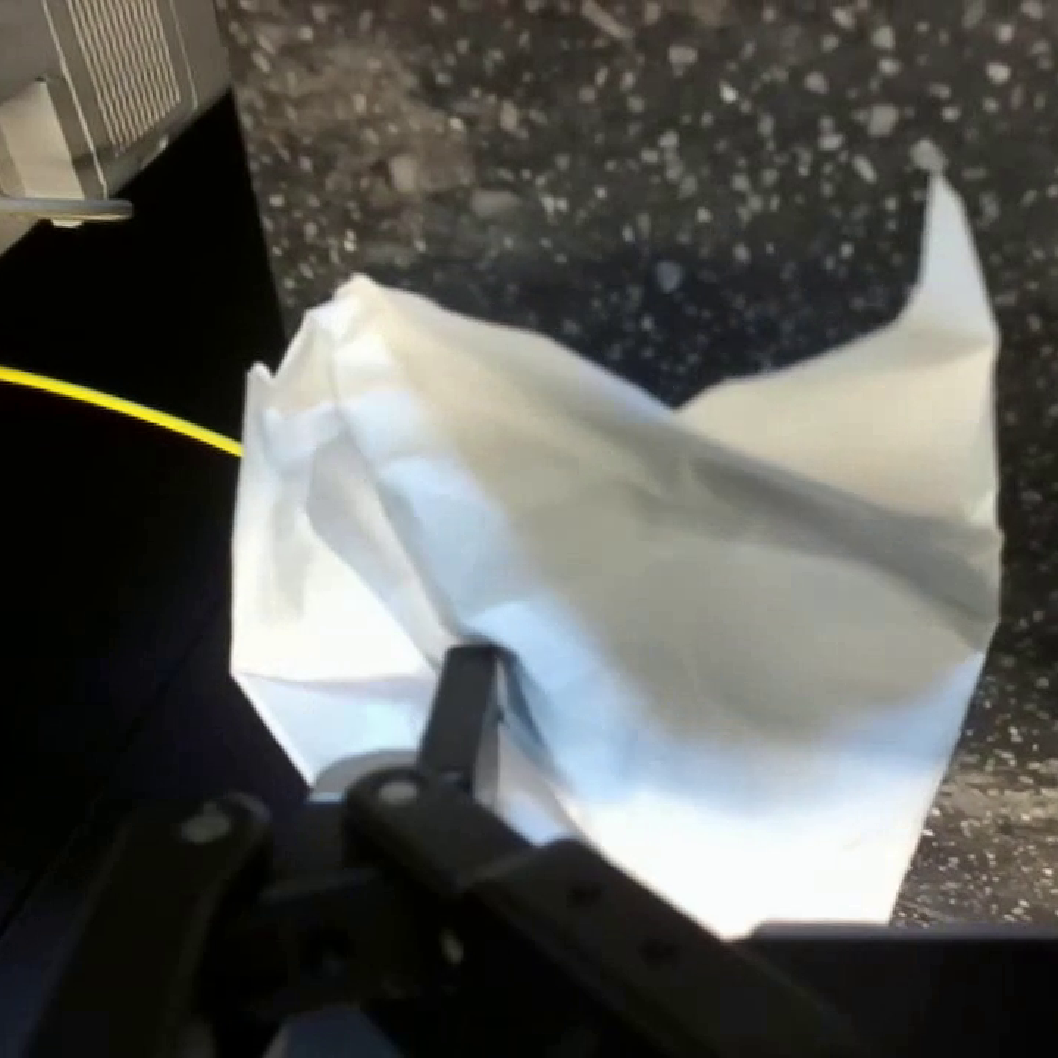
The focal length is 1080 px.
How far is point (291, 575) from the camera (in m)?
0.164
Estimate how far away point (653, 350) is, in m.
0.141
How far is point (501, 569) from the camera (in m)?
0.151
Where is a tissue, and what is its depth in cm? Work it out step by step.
Position in the image: (697, 575)
Edges: (233, 570), (1002, 554)
Span in the image = sqrt((1002 - 233)^2 + (570 - 554)^2) = 769 px
Physical span: about 11.1 cm
Distance from the camera = focal length * physical span / span in the image = 1080 * 11.1 / 769 = 15.6 cm
